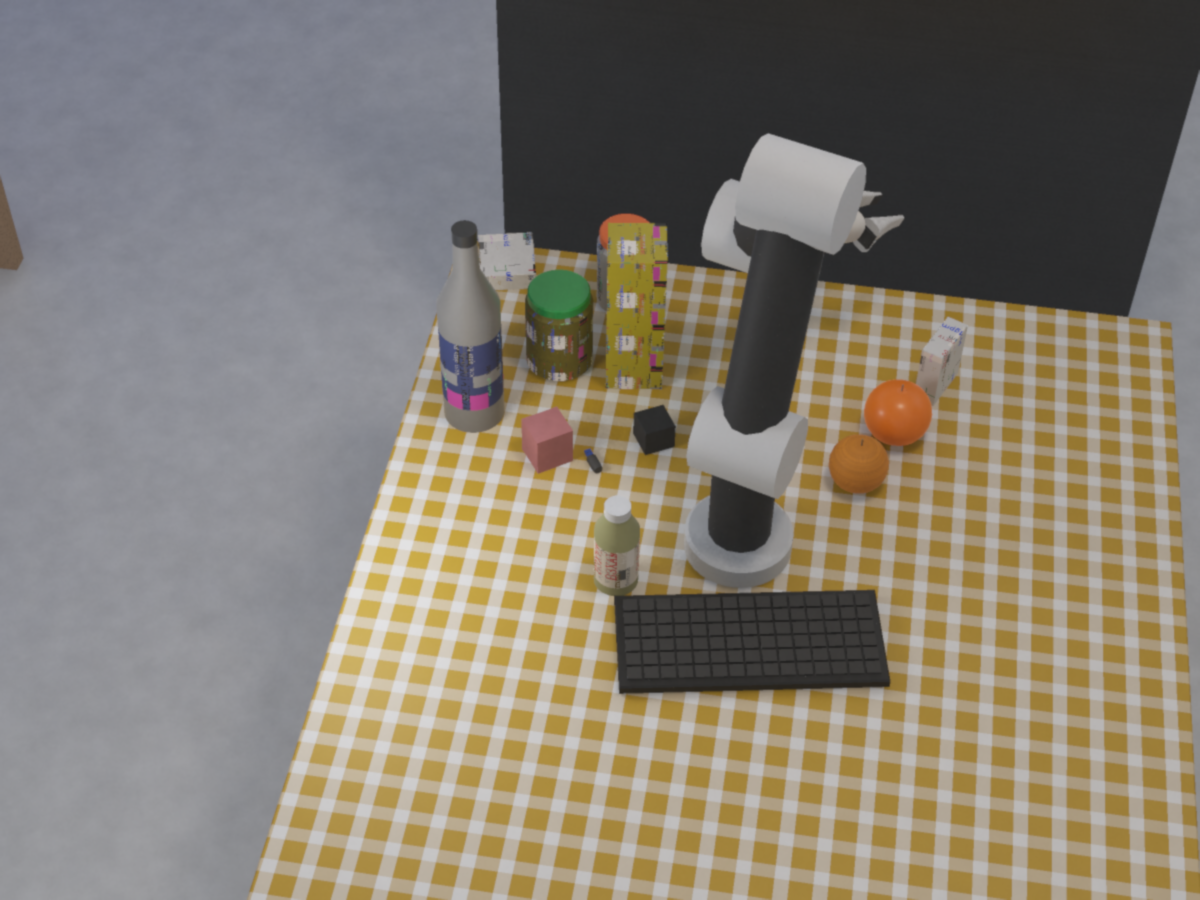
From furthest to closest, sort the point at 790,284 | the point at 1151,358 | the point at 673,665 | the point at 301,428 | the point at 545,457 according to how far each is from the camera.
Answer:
the point at 301,428, the point at 1151,358, the point at 545,457, the point at 673,665, the point at 790,284

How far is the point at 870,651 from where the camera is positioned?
215.6 centimetres

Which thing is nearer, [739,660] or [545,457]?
[739,660]

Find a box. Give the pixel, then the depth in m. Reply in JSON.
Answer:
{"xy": [636, 305], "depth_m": 2.346}

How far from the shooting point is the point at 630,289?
2.327 m

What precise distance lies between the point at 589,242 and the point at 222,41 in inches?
54.05

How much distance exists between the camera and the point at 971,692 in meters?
2.140

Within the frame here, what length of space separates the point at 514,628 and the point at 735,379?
388 millimetres

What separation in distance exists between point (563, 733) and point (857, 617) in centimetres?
36.5

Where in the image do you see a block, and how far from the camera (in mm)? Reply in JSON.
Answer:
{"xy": [654, 429], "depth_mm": 2352}

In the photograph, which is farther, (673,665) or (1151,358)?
(1151,358)

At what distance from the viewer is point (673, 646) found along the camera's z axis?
2158mm

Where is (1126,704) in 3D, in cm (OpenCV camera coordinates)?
(58.2, 28.1, 213.1)

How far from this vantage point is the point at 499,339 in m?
2.317

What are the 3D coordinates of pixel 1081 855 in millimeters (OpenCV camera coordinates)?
(500, 421, 2002)

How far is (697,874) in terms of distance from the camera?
1.983 metres

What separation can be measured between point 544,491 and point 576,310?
0.753 ft

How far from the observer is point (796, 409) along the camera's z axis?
7.980 feet

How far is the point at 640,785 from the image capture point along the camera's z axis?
2055mm
